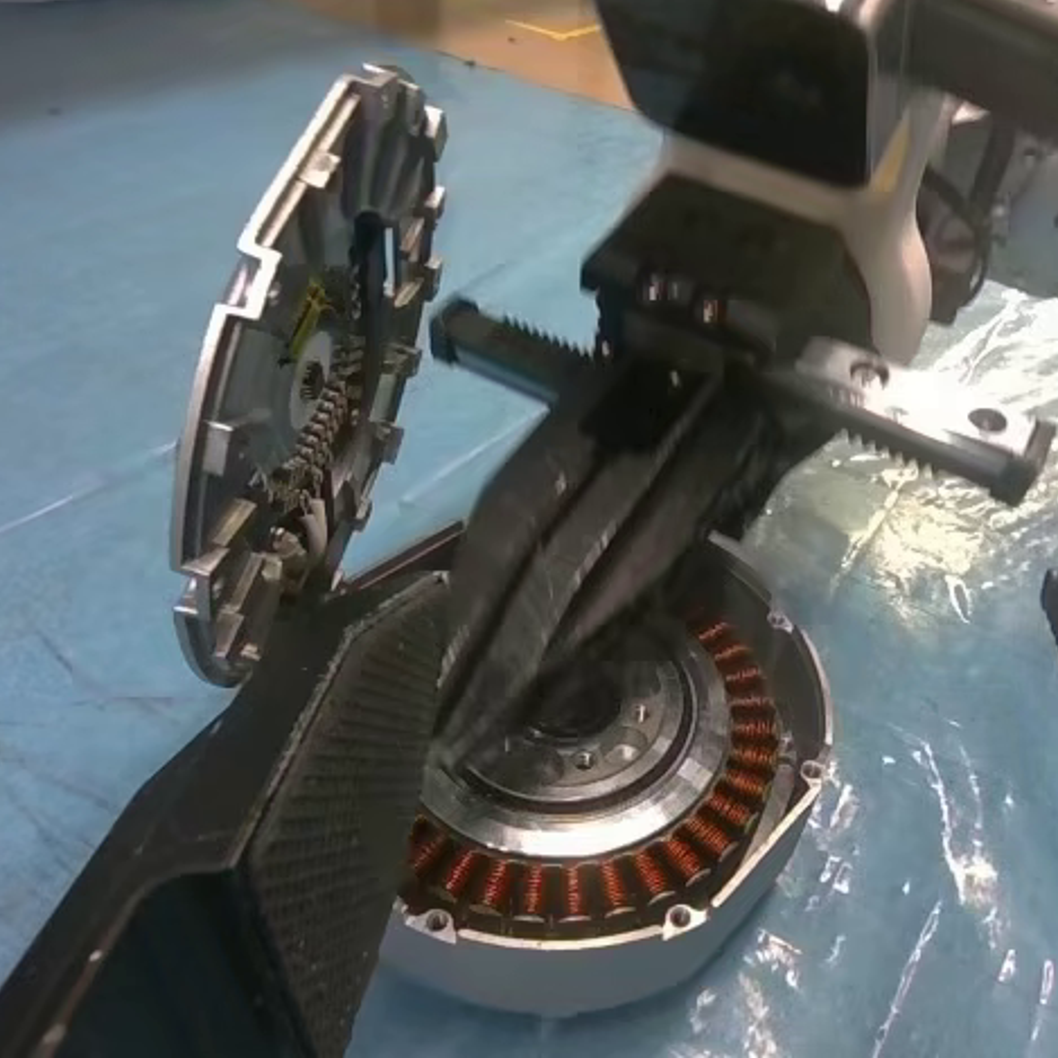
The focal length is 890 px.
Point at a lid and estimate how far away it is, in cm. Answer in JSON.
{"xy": [312, 341], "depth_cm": 11.9}
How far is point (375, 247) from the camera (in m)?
0.128
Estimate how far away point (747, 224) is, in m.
0.149
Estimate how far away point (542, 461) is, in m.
0.144
